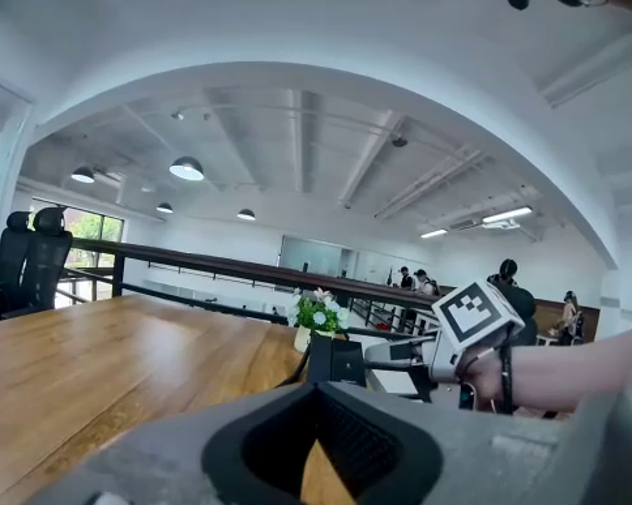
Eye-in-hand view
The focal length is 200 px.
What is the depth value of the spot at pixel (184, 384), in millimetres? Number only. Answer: 283
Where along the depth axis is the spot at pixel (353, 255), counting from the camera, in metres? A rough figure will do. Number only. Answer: 5.27
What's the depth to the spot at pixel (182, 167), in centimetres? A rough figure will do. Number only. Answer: 247
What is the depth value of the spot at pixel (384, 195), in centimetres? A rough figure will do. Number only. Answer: 510
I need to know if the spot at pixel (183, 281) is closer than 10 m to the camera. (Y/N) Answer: Y
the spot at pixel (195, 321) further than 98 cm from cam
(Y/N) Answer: N
